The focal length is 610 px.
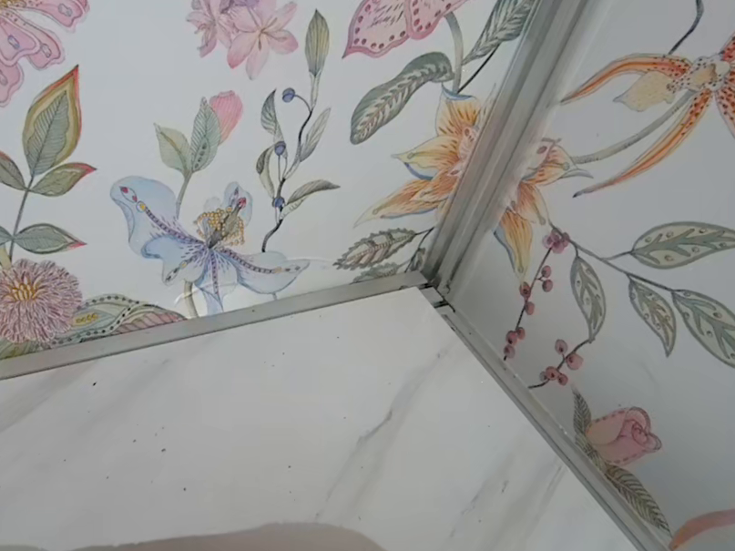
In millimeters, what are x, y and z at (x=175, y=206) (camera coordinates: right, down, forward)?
(-173, -58, 533)

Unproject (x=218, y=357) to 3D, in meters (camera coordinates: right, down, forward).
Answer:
(-0.139, 0.071, 0.547)

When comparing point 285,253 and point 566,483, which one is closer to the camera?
point 566,483

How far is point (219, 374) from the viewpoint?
0.53 m

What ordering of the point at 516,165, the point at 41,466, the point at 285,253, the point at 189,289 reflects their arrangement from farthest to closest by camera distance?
the point at 516,165
the point at 285,253
the point at 189,289
the point at 41,466

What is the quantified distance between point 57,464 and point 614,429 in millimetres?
513

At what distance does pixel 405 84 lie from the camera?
1.962 feet

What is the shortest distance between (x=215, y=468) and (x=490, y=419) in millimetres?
263

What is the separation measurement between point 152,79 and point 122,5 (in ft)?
0.18

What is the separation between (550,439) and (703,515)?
0.417 feet

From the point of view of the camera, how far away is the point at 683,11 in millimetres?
558

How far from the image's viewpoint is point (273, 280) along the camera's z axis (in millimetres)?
655

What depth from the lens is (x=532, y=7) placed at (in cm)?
62.1

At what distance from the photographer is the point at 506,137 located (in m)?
0.66

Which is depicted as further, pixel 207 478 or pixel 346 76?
pixel 346 76

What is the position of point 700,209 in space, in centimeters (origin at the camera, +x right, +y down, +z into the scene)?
(24.8, -4.3, 56.2)

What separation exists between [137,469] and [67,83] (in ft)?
0.90

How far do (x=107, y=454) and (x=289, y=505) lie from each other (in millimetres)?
148

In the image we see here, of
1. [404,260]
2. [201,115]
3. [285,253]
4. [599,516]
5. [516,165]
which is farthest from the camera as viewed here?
[404,260]

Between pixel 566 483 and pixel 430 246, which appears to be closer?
pixel 566 483

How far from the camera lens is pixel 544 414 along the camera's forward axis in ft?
2.24

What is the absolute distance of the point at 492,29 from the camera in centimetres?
61.2

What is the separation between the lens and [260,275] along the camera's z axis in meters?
0.64
